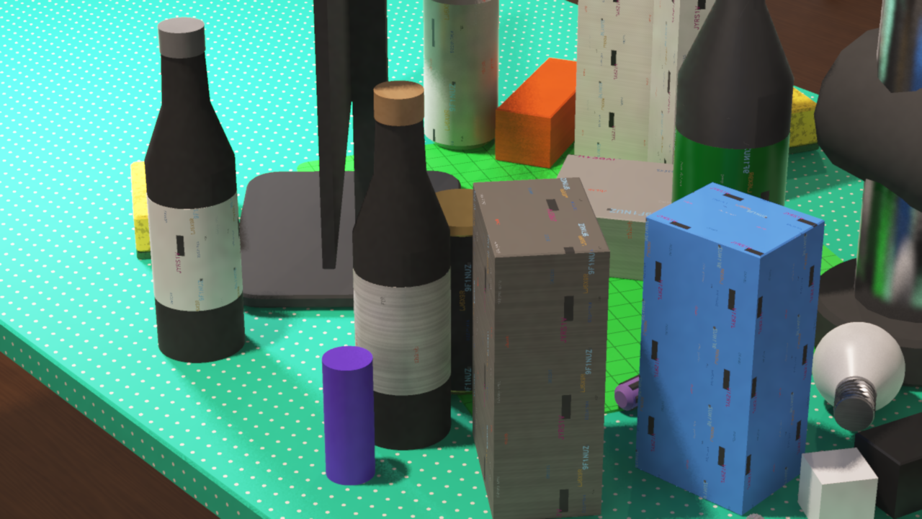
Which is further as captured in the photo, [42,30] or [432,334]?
[42,30]

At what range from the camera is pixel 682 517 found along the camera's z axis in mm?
1212

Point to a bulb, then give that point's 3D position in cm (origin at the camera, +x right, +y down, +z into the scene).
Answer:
[858,372], at (24.9, 7.1, 127.9)

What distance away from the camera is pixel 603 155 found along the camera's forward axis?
1660 millimetres

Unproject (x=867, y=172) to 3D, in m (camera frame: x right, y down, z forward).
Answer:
(0.265, -0.057, 1.329)

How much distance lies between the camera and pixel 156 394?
134.2 cm

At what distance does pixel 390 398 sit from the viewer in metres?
1.26

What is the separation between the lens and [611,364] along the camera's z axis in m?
1.37

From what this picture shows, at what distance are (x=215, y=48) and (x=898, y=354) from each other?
847 millimetres

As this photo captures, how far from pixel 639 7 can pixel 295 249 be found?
1.094 ft

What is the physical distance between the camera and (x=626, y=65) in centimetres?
161.8

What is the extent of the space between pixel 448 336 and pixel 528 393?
0.365 feet

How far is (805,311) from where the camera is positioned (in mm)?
1194

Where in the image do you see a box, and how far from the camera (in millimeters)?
(727, 344), 1174 millimeters

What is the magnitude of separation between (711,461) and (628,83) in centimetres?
48.6

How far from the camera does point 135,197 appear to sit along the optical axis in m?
1.53

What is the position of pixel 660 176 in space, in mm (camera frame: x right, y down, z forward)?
(150, -63, 1533)

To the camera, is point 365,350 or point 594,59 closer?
point 365,350

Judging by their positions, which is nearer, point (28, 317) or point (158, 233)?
point (158, 233)
